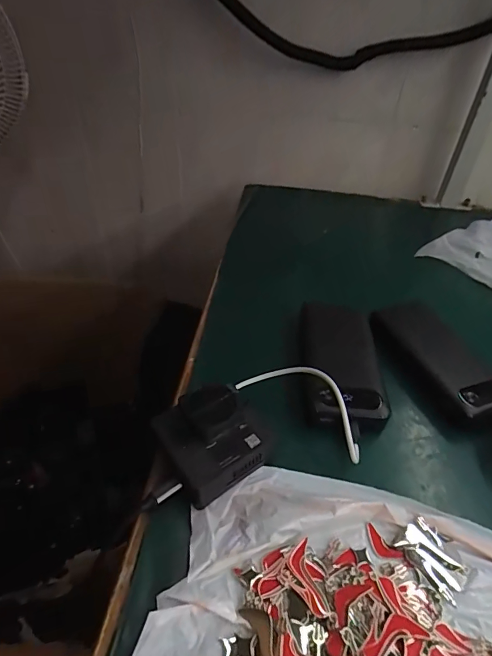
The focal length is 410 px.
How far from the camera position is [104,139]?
738 mm

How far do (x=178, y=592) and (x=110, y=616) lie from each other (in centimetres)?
4.4

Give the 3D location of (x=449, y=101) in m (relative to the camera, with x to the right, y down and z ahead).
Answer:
(0.372, -0.415, 0.751)

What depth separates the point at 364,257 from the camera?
0.790 m

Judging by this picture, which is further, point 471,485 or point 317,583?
point 471,485

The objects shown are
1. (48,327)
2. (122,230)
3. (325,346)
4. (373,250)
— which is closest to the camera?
(325,346)

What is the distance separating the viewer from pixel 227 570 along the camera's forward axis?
0.885 ft

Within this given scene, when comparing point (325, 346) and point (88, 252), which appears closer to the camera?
point (325, 346)

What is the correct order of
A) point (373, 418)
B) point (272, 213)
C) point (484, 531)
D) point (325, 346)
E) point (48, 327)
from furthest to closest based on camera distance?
point (48, 327)
point (272, 213)
point (325, 346)
point (373, 418)
point (484, 531)

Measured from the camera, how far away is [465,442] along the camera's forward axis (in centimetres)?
37.4

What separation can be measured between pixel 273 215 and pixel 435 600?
0.581m

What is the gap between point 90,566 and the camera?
1.484 feet

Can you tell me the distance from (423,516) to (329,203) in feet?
1.820

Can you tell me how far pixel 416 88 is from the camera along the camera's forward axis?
0.742m

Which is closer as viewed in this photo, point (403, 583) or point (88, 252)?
point (403, 583)

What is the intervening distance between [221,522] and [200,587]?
4.4cm

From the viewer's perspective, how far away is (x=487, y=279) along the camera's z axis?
21.30 inches

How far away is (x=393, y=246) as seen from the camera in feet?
2.559

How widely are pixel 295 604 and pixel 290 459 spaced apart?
10.3 cm

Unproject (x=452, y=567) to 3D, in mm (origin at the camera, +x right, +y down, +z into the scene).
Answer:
(139, 162, 278)

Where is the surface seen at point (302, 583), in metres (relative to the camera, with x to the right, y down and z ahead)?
(0.037, 0.165, 0.265)

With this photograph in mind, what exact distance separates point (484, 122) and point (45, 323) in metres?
0.905

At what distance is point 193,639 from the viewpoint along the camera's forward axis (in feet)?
0.804
